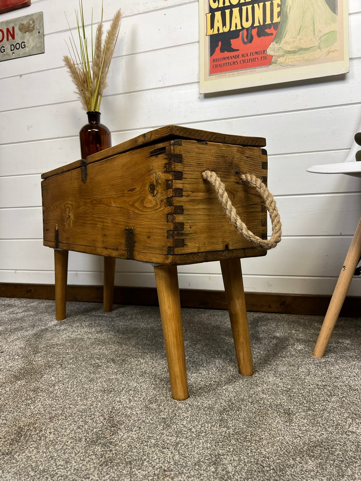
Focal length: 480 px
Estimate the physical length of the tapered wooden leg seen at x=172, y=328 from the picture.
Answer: 283 mm, roughly.
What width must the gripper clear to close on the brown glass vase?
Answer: Around 108 mm, I'd say.
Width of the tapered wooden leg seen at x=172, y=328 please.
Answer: 38 mm wide.
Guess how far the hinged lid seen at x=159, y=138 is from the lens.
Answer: 952 mm.
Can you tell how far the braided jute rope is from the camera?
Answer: Looks like 944 mm.
